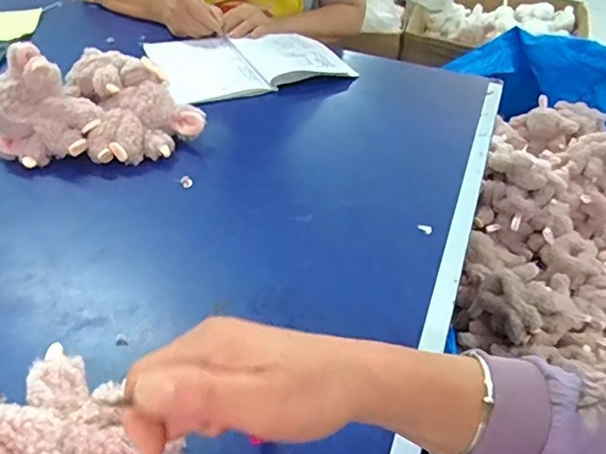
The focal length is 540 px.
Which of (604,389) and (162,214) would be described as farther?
(162,214)

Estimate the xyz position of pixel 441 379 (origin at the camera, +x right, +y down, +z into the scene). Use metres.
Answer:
(0.077, 0.085, 0.304)

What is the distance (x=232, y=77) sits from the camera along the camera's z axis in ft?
2.475

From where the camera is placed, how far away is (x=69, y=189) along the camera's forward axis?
561 millimetres

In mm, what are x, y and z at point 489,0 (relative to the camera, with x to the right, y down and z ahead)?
(592, -722, 1735)

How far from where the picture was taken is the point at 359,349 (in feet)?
0.991

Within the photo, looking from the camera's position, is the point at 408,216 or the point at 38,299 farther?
the point at 408,216

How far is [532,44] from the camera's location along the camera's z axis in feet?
4.149

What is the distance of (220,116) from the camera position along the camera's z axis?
2.179ft

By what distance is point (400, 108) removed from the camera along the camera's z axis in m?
0.702

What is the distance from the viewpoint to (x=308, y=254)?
0.497 metres

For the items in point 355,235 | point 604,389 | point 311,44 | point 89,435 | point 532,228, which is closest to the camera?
point 89,435

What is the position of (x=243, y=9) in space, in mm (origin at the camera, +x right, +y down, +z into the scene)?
(-95, -347, 868)

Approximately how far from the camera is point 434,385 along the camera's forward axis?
0.301 meters

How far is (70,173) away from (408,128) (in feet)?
1.288

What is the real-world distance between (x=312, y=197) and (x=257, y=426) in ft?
1.111

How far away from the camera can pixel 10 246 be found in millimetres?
501

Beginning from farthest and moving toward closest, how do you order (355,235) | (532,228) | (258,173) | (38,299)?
(532,228) → (258,173) → (355,235) → (38,299)

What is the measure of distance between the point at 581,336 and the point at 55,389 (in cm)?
83.1

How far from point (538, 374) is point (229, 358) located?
194 millimetres

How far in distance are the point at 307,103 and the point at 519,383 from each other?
0.482 metres

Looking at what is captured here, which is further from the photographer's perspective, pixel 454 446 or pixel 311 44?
pixel 311 44

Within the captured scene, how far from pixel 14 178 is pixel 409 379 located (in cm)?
47.4
